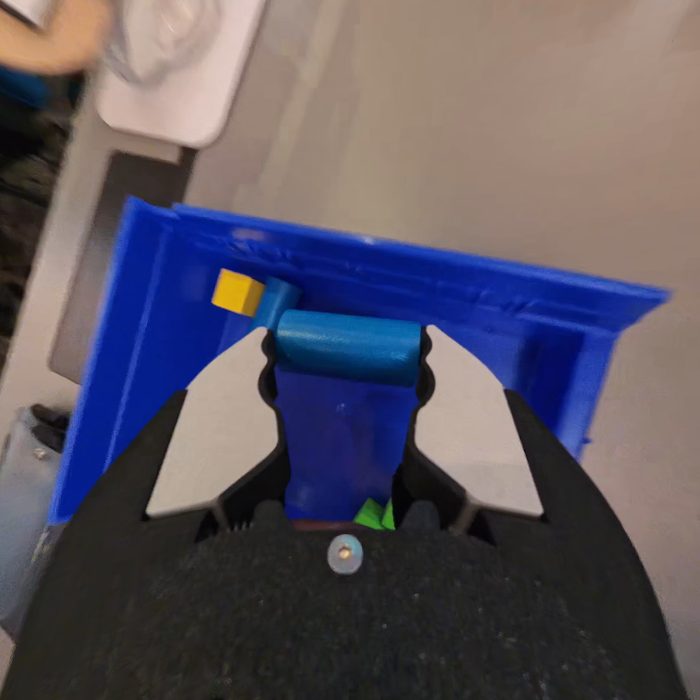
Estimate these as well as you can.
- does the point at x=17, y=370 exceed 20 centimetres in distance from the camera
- yes
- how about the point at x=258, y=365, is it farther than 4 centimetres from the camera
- yes
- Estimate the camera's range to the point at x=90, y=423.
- ~19.2 centimetres
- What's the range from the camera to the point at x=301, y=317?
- ~12.6 centimetres
